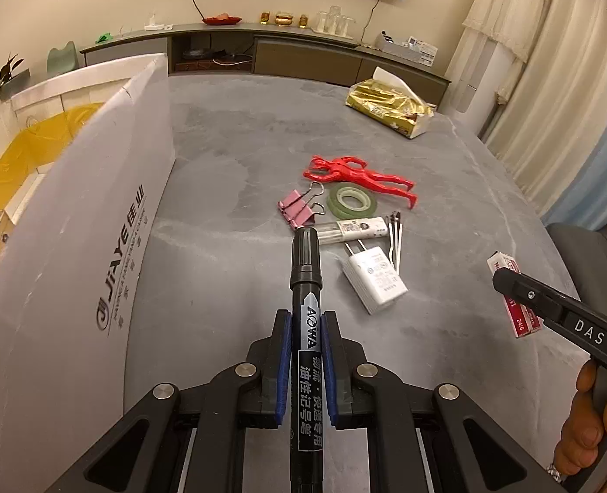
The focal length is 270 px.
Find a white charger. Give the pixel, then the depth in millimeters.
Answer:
[375,280], 184 millimeters

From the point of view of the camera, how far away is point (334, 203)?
244 mm

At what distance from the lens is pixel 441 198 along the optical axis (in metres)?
0.301

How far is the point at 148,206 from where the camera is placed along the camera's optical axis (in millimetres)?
187

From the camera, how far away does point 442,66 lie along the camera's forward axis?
1427mm

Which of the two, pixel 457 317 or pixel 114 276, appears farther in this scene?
pixel 457 317

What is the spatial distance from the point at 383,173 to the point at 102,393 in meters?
0.336

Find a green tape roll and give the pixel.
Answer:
(351, 201)

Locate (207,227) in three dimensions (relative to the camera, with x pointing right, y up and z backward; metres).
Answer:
(-0.080, 0.016, -0.213)

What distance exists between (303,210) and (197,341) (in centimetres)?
13.4

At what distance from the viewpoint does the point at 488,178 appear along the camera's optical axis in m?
0.381

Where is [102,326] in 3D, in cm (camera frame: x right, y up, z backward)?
(-10.6, -4.2, -10.8)

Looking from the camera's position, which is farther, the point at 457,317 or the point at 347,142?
the point at 347,142

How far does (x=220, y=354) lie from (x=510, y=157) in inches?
77.75

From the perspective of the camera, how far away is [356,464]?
0.403 feet

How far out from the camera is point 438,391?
64 millimetres

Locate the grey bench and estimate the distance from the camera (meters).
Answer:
(226,162), 0.269 meters

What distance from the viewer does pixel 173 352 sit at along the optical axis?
0.148 m

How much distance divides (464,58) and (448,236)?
1.682 m

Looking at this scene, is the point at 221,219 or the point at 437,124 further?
the point at 437,124

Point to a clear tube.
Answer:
(351, 228)
